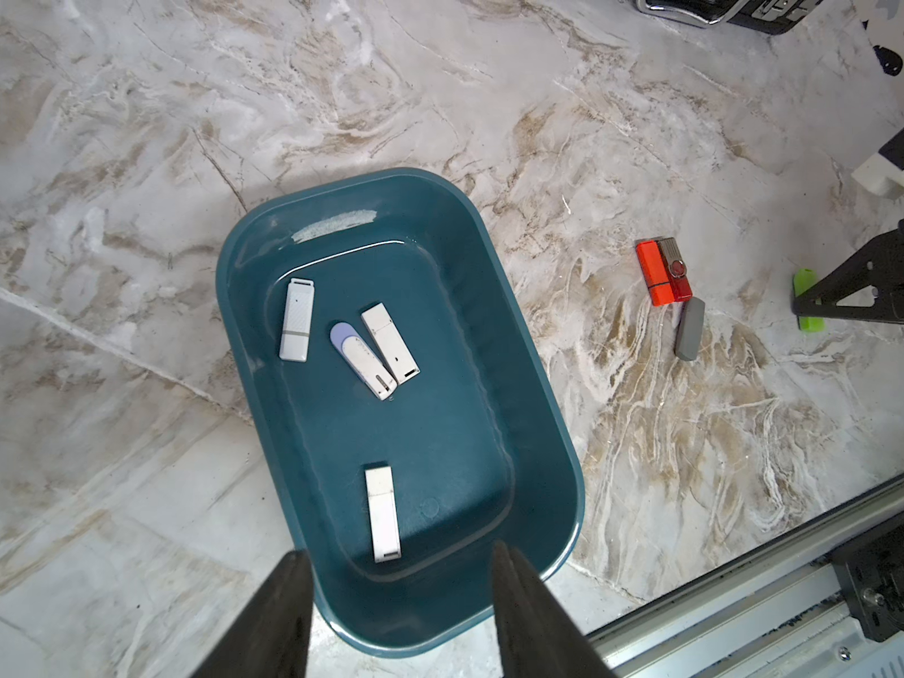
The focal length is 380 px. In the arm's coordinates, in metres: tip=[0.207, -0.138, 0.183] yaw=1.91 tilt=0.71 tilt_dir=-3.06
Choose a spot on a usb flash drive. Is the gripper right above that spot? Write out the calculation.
Usb flash drive: pixel (378, 321)
Spot straight below the gripper: (351, 482)
Offset right in the image ≈ 0.015 m
Offset up in the image ≈ 0.105 m
Image right, in the arm's axes = (cos(yaw), sin(yaw)) = (cos(1.91), sin(1.91)) = (-0.333, 0.943)
Image up, in the arm's axes = (-sin(yaw), cos(yaw)) = (-0.943, -0.333)
Move = offset right × image right + offset up × image up = 0.015 × (-0.333, 0.943) + 0.105 × (-0.943, -0.333) = (-0.104, -0.021) m
New position = tip + move = (0.207, -0.138) + (-0.104, -0.021) = (0.103, -0.159) m
Length of the move = √((-0.104)² + (-0.021)²) = 0.106 m
Lined up (within 0.02 m)? 0.106 ≥ 0.02, so no
